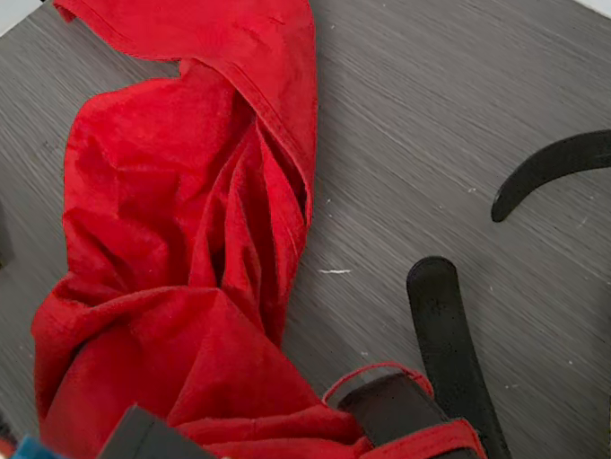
Depth to the point at [20, 223], please. A rough figure will do. Spell it out.
Fifty-one centimetres
The point at [20, 223] from the red trousers at [186, 200], distance? A rough figure will do. Spell it out.
Fifteen centimetres
Does the point at [270, 359] or the red trousers at [186, 200] sit farther from the camera?
The red trousers at [186, 200]
What's the as-the-crow-flies distance from the point at [203, 96] to the point at [156, 60]? A rough figure will do. Spell it out.
Ten centimetres
More than 80 centimetres between the camera and the point at [203, 96]?
Nope
Distance of the point at [156, 60] from the lens? A rough figure will do. Spell it out.
Fifty-three centimetres
Estimate how far from the lens the point at [597, 452] is. A rough figure will do. Spell it out.
Thirty-eight centimetres
